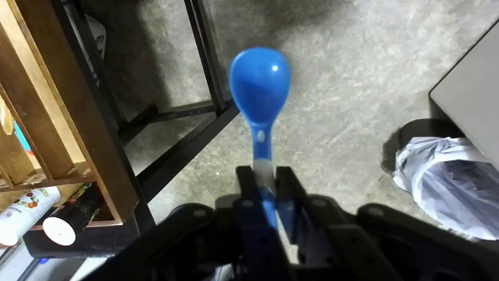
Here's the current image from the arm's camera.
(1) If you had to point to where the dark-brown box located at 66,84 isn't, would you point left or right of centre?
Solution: right
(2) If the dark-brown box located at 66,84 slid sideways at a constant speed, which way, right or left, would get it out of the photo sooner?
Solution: left
